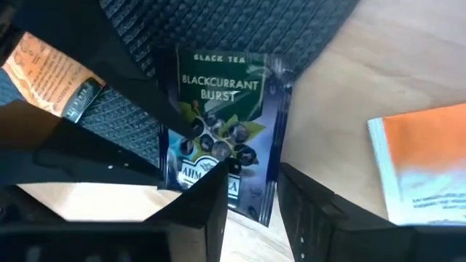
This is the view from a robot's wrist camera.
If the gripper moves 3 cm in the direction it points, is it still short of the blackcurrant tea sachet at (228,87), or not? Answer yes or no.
No
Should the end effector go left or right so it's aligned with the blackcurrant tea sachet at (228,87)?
left
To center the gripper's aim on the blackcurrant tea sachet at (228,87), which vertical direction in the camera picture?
up
